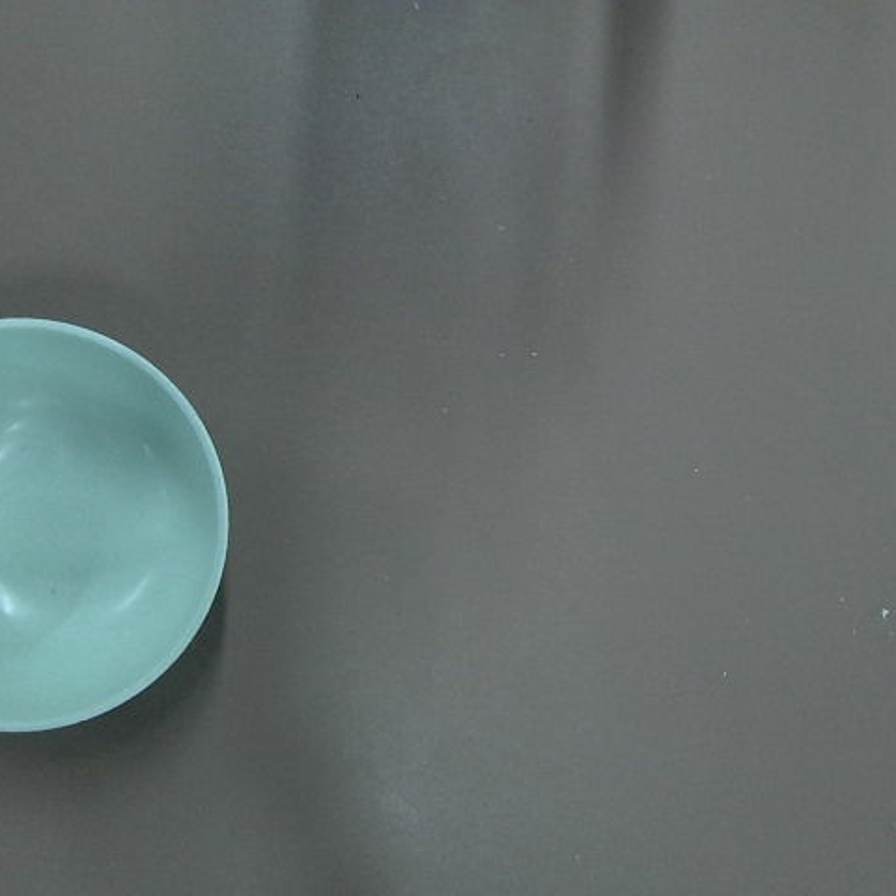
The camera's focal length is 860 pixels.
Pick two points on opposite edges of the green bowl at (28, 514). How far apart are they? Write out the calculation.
True size ≈ 13.6 cm
Edge pixels: (25, 320), (25, 728)
Size in the image = 728 - 320 = 408 px
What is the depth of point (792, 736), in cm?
35.6
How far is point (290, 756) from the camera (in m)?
0.341
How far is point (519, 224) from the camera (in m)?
0.351
